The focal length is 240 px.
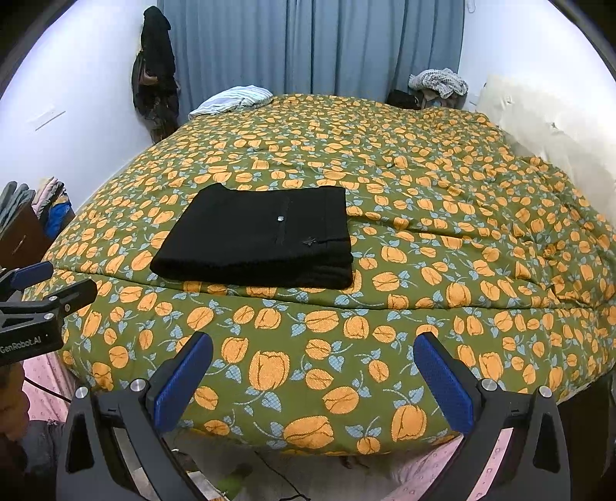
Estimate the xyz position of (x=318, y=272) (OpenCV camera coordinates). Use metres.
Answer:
(0.008, 0.011, 0.323)

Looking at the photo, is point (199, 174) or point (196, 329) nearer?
point (196, 329)

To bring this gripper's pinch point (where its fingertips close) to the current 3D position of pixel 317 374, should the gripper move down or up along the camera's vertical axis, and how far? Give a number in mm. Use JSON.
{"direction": "down", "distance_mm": 84}

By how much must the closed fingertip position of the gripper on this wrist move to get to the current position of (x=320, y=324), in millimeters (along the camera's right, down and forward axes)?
(8, 37, 154)

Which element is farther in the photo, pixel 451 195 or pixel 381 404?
pixel 451 195

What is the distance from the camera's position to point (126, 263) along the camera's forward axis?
0.34 metres

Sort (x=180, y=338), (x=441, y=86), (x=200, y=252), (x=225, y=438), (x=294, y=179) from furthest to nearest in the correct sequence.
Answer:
(x=441, y=86) > (x=294, y=179) > (x=200, y=252) > (x=180, y=338) > (x=225, y=438)

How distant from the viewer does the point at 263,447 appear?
18.8 centimetres

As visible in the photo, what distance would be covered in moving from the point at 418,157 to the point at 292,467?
1068 millimetres

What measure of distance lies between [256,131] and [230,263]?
28.79 inches

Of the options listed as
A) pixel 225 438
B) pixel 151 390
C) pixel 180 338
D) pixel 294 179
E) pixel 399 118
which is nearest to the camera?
pixel 151 390

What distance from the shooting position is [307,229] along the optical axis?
358 mm

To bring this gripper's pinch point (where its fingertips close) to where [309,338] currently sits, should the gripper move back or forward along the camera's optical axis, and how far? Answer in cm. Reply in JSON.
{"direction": "forward", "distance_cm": 14.1}

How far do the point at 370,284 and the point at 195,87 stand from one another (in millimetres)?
2934

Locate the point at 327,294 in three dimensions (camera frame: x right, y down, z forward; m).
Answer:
(0.019, 0.040, 0.315)

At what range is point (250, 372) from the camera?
238mm

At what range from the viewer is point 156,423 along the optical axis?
54 millimetres

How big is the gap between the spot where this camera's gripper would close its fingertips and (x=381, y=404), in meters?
0.16

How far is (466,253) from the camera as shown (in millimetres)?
389

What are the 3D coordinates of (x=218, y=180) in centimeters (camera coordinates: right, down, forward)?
(-23.1, -20.7, 52.4)

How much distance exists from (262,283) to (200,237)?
130mm

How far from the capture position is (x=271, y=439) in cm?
19.2

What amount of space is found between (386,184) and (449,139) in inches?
27.69

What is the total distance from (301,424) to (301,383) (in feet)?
0.15

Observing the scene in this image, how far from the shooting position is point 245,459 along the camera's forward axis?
496mm

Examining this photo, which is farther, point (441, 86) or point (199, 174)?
point (441, 86)

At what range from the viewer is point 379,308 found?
308 millimetres
